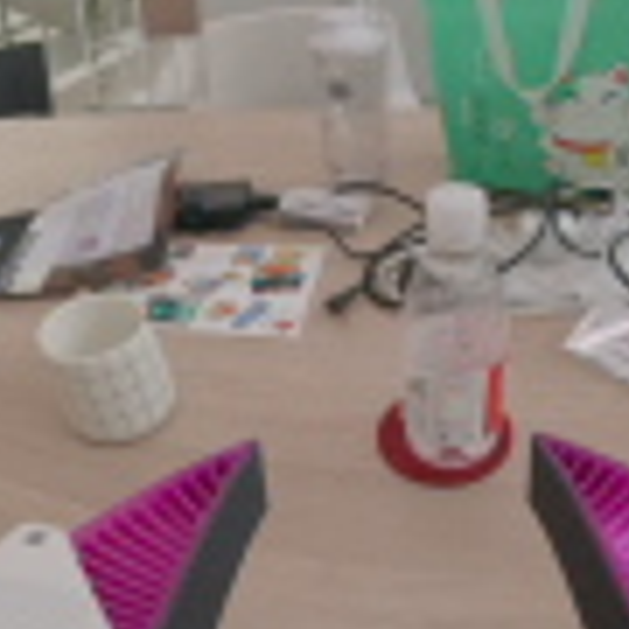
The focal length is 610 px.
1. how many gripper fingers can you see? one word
Two
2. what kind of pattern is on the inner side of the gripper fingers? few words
Ridged parallel stripes
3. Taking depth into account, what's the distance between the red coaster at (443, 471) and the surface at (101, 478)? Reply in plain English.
Straight-line distance, the red coaster at (443, 471) to the surface at (101, 478): 8.8 inches.
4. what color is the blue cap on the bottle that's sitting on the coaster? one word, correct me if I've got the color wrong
White
